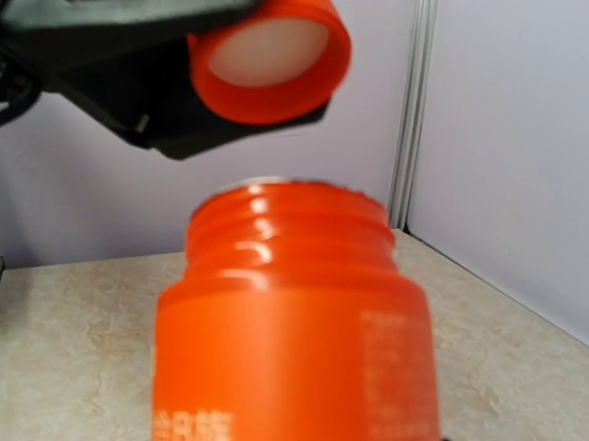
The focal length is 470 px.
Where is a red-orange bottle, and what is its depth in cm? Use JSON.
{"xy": [293, 333], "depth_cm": 6.2}
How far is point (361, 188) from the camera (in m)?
0.92
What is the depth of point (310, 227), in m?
0.07
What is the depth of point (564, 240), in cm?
62.0
